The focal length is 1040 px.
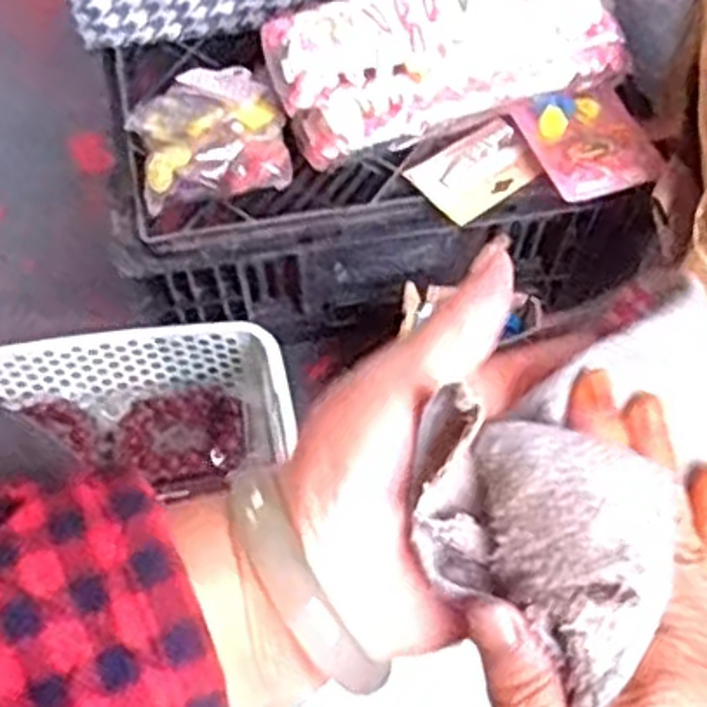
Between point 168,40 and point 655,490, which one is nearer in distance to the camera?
point 655,490

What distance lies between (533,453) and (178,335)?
541 mm

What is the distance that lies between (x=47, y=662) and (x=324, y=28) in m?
0.515

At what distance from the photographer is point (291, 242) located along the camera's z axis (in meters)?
0.724

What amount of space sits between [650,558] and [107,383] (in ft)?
2.011

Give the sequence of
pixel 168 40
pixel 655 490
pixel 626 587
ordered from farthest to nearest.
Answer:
pixel 168 40 → pixel 655 490 → pixel 626 587

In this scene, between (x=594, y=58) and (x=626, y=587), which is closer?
(x=626, y=587)

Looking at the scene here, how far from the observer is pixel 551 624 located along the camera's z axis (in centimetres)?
27.1

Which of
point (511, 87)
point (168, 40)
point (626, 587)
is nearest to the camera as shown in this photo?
point (626, 587)

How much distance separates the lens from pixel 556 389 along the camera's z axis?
0.298 m

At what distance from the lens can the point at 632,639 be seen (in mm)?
263

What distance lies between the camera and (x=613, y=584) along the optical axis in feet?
0.862

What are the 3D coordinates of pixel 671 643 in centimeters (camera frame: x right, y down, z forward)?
(8.4, 7.7, 27.0)

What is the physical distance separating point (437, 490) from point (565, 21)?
19.33 inches

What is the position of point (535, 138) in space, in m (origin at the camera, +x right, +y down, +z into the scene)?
(0.127, -0.150, 0.720)

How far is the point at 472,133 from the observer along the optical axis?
28.88 inches

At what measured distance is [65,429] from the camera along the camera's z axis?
0.826 meters

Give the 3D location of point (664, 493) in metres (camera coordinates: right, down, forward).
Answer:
(0.089, 0.040, 0.291)

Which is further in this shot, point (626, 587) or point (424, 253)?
point (424, 253)

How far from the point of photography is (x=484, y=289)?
0.300 meters

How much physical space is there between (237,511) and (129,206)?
468 mm

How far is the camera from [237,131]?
69.8cm
